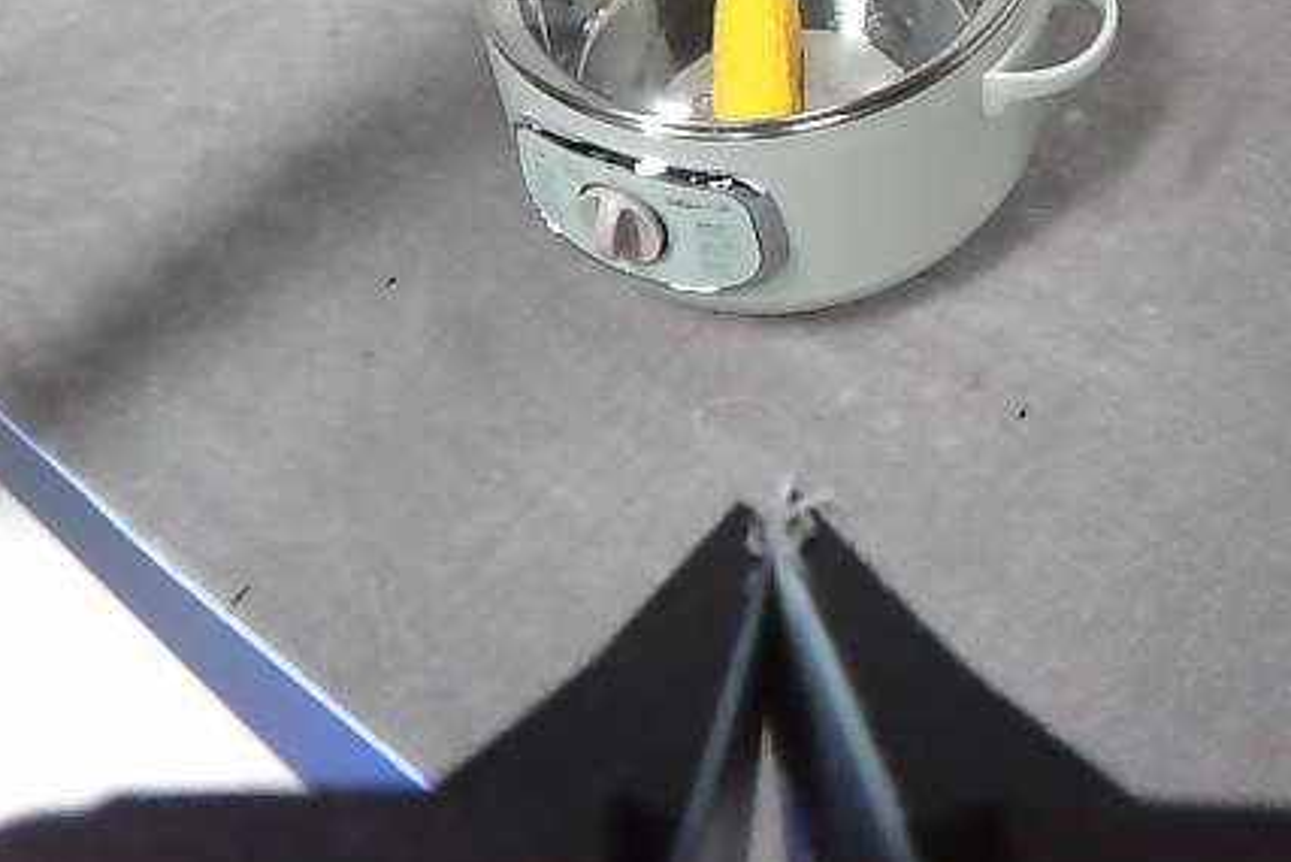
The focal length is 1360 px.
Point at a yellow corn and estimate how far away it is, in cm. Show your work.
Pixel: (757, 19)
Endpoints: (715, 31), (799, 31)
Apparent size = 799 - 715 = 84 px
True size ~ 3.8 cm
Depth = focal length * true size / apparent size = 1360 * 3.8 / 84 = 61.5 cm
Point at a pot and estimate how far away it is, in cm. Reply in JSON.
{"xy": [920, 25], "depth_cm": 62.2}
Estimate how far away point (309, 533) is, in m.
0.565
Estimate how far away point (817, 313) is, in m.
0.608
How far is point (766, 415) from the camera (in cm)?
57.9
